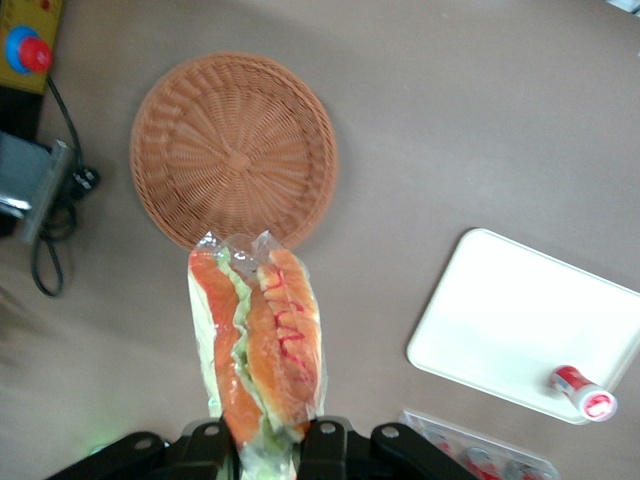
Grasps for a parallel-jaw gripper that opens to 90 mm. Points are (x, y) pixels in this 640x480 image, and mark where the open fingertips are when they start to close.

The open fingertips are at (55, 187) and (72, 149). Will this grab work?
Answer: No

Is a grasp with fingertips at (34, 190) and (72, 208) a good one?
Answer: Yes

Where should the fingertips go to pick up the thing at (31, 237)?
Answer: [[34, 178], [77, 204]]

